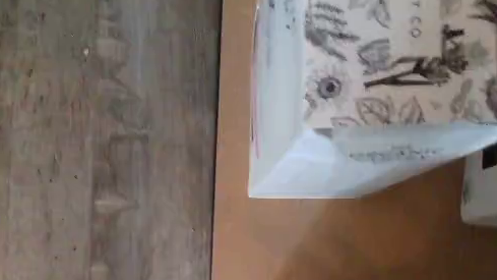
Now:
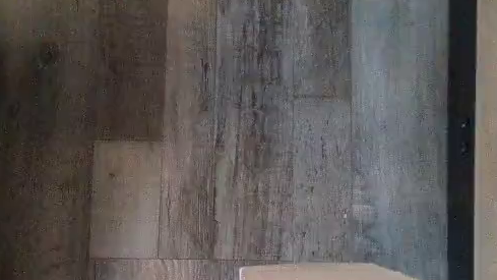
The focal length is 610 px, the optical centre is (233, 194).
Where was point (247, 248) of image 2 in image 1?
out of view
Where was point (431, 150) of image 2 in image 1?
out of view
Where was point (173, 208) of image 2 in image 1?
out of view
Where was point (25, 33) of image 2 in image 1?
out of view
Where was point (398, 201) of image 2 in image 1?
[155, 35]
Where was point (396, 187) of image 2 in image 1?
[153, 18]
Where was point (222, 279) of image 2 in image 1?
out of view
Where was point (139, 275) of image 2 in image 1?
out of view
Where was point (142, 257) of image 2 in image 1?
out of view
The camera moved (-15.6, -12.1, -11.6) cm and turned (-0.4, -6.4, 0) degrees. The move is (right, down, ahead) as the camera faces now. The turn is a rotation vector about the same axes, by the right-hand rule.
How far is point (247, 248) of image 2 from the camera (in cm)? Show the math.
Same point in image 1: out of view, so can't triangulate
Estimated depth ≈ 55.2 cm
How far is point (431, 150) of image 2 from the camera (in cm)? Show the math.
Same point in image 1: out of view, so can't triangulate
Estimated depth ≈ 55.8 cm
